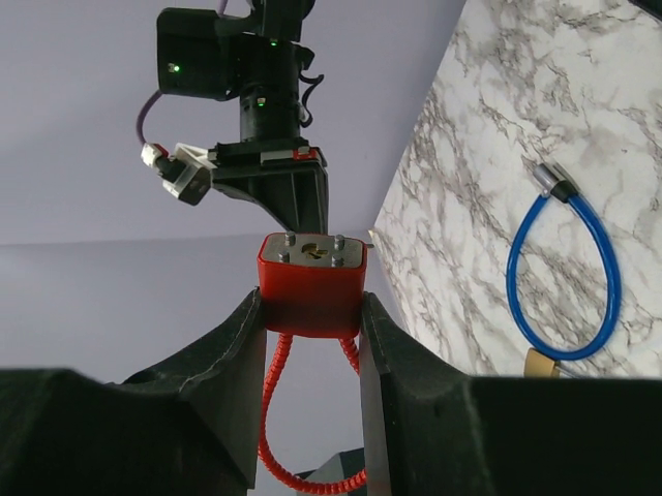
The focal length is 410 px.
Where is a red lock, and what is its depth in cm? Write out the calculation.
Location: (311, 274)
Opposite edges: (260, 282), (363, 289)
Size in the image = sqrt((363 - 260)^2 + (289 - 282)^2) = 103 px
True size: about 3.2 cm
Depth = focal length * true size / size in the image = 410 * 3.2 / 103 = 12.7 cm
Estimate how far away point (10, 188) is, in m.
0.809
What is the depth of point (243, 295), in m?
0.944
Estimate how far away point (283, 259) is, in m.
0.121
